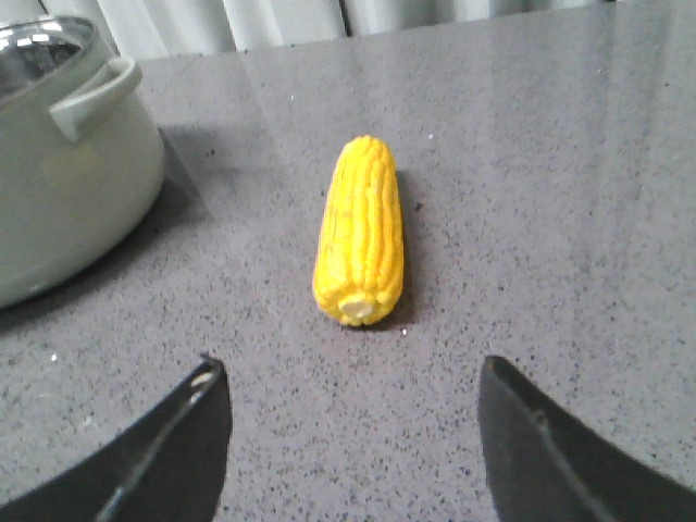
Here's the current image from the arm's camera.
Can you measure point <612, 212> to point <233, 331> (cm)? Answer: 24.6 cm
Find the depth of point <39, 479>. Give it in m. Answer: 0.274 m
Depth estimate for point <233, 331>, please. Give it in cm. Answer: 32.4 cm
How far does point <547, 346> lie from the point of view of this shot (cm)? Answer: 27.3 cm
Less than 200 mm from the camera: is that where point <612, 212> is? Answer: no
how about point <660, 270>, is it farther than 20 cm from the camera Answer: yes
